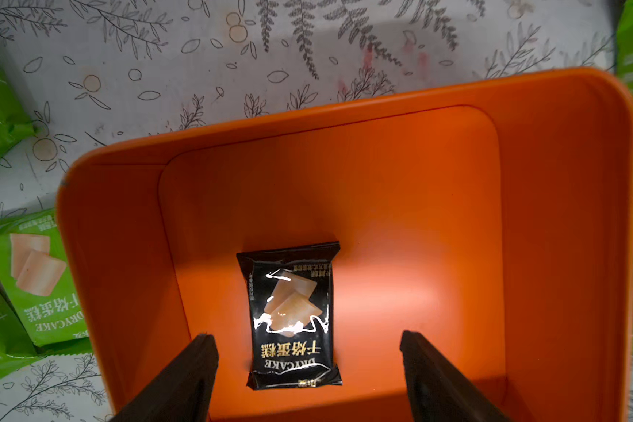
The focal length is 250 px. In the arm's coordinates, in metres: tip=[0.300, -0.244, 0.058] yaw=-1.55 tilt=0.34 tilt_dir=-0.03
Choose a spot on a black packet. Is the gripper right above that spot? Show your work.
Black packet: at (286, 275)
Going straight down, the gripper lands at: (302, 300)
Gap right in the picture ≈ -0.008 m
Gap up in the picture ≈ 0.012 m
Picture right, in the arm's axes = (cos(yaw), sin(yaw)) = (cos(-1.55), sin(-1.55)) = (0.021, -1.000)
Picture up, in the arm's axes = (-sin(yaw), cos(yaw)) = (1.000, 0.021)
Move = gap right * picture right + gap up * picture up = -0.008 * (0.021, -1.000) + 0.012 * (1.000, 0.021) = (0.012, 0.008) m
Target = tip + move = (0.300, -0.244) + (0.012, 0.008) = (0.312, -0.236) m
Length of the move = sqrt(0.012^2 + 0.008^2) = 0.014 m
Lined up (within 0.02 m)? 0.014 < 0.02, so yes
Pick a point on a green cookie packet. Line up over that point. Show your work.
Green cookie packet: at (23, 244)
Going straight down, the gripper lands at: (302, 300)
Gap right in the picture ≈ -0.140 m
Gap up in the picture ≈ 0.028 m
Picture right, in the arm's axes = (cos(yaw), sin(yaw)) = (cos(-1.55), sin(-1.55)) = (0.021, -1.000)
Picture up, in the arm's axes = (-sin(yaw), cos(yaw)) = (1.000, 0.021)
Move = gap right * picture right + gap up * picture up = -0.140 * (0.021, -1.000) + 0.028 * (1.000, 0.021) = (0.025, 0.141) m
Target = tip + move = (0.300, -0.244) + (0.025, 0.141) = (0.325, -0.103) m
Length of the move = sqrt(0.025^2 + 0.141^2) = 0.143 m
Lined up before the move (within 0.02 m)? 0.143 >= 0.02, so no
